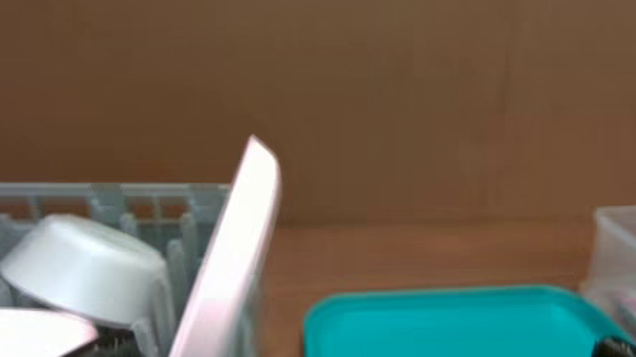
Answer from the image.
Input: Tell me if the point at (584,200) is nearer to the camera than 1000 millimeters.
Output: yes
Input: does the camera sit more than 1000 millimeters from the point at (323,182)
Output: no
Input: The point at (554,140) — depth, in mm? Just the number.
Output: 642
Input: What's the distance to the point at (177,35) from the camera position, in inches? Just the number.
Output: 21.8
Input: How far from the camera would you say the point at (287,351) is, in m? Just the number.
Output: 0.413
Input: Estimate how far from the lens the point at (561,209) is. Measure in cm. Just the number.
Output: 68.5
